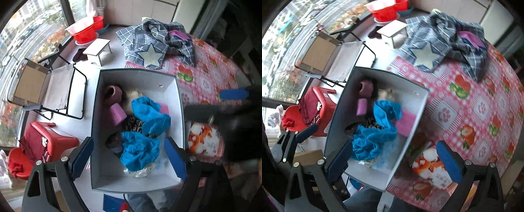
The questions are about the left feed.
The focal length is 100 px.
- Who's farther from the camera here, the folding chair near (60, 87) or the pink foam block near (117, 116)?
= folding chair
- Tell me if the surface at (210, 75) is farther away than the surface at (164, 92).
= Yes.
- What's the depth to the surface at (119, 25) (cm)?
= 123.2
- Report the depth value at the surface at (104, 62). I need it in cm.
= 99.1
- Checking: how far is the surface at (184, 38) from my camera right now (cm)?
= 32.6
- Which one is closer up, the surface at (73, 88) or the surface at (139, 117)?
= surface at (139, 117)
